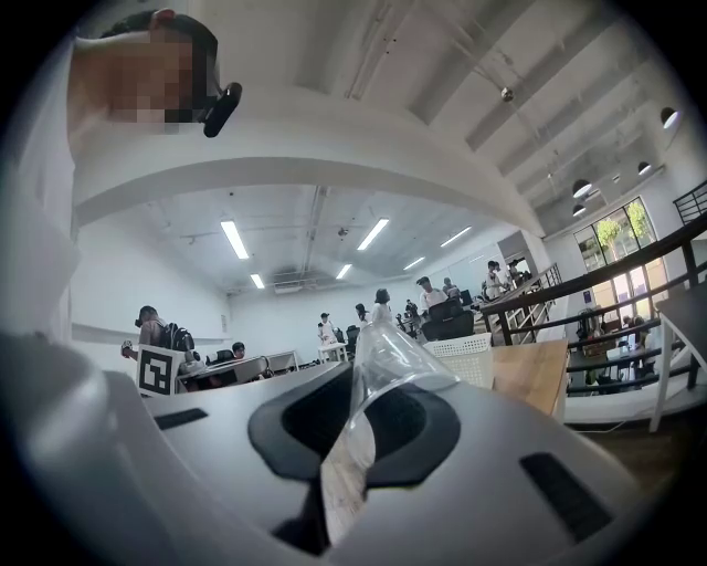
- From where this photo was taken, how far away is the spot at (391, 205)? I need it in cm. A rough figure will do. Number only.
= 381
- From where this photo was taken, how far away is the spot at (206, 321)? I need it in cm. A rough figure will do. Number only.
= 349
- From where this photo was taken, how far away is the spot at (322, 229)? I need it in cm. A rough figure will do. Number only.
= 392
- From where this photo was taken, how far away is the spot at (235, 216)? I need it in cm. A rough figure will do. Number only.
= 249
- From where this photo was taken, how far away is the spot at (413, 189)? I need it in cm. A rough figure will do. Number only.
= 134
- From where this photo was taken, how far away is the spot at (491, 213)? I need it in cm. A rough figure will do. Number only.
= 206
